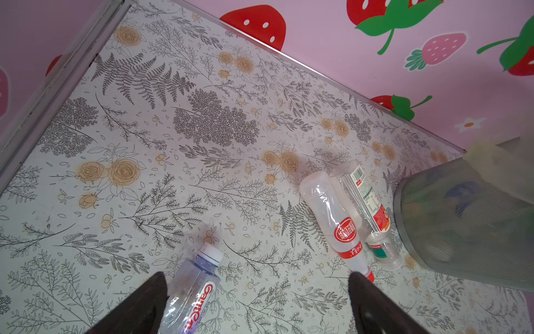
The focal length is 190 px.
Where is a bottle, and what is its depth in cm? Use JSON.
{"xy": [195, 281], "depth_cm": 23.0}
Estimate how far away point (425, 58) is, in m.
0.413
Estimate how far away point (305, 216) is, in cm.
35.5
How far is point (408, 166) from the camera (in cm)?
48.4
